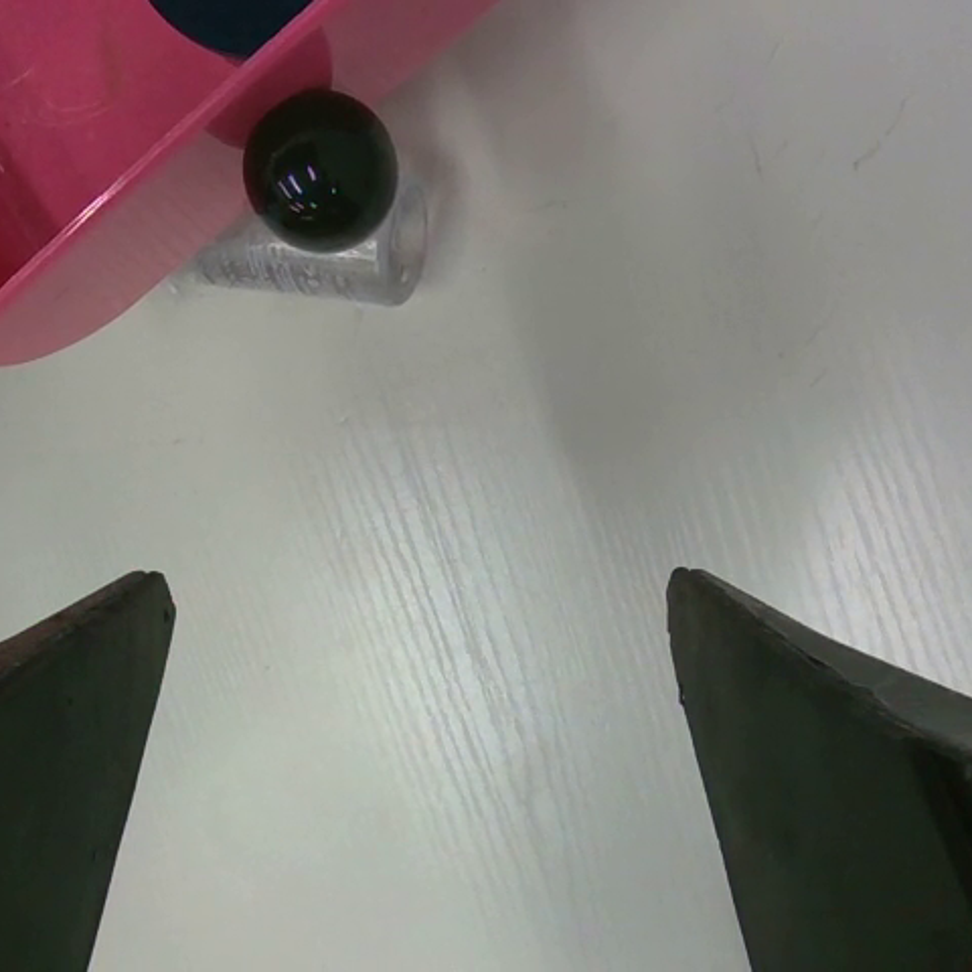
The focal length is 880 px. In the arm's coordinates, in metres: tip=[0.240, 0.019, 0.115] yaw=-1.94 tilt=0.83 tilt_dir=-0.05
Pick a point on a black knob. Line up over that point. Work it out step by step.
Black knob: at (318, 169)
Where the gripper would land: (538, 507)
Offset right in the image ≈ -0.023 m
Offset up in the image ≈ 0.075 m
Image right, in the arm's axes = (cos(yaw), sin(yaw)) = (cos(-1.94), sin(-1.94)) = (-0.361, -0.933)
Image up, in the arm's axes = (-sin(yaw), cos(yaw)) = (0.933, -0.361)
Move = offset right * image right + offset up * image up = -0.023 * (-0.361, -0.933) + 0.075 * (0.933, -0.361) = (0.078, -0.006) m
Goal = tip + move = (0.240, 0.019) + (0.078, -0.006) = (0.318, 0.013) m
Distance to move = sqrt(0.078^2 + (-0.006)^2) = 0.078 m
Lined up already (within 0.02 m)? 0.078 >= 0.02, so no
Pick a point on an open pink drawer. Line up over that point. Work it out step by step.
Open pink drawer: at (73, 163)
Where the gripper would land: (538, 507)
Offset right in the image ≈ -0.097 m
Offset up in the image ≈ 0.087 m
Image right, in the arm's axes = (cos(yaw), sin(yaw)) = (cos(-1.94), sin(-1.94)) = (-0.361, -0.933)
Image up, in the arm's axes = (-sin(yaw), cos(yaw)) = (0.933, -0.361)
Move = offset right * image right + offset up * image up = -0.097 * (-0.361, -0.933) + 0.087 * (0.933, -0.361) = (0.116, 0.059) m
Goal = tip + move = (0.240, 0.019) + (0.116, 0.059) = (0.356, 0.078) m
Distance to move = sqrt(0.116^2 + 0.059^2) = 0.130 m
Lined up already (within 0.02 m)? 0.130 >= 0.02, so no
